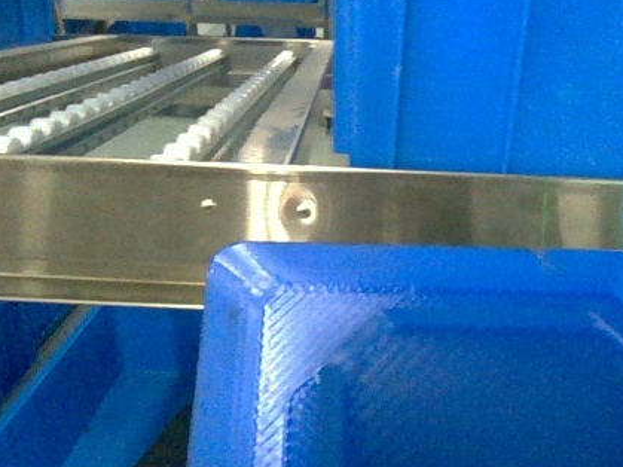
(1) For this image, is the camera closer to the point at (501, 179) or not, when compared with the point at (335, 396)?
Solution: no
(2) I'm wondering how far the point at (428, 330) is from the point at (305, 293).
Solution: roughly 1.5cm
(3) Using depth, how far is the point at (501, 179) from the point at (556, 85)?
Solution: roughly 5.9cm
(4) Tell me how far it is between the point at (183, 191) and the point at (463, 165).
Solution: roughly 16.3cm
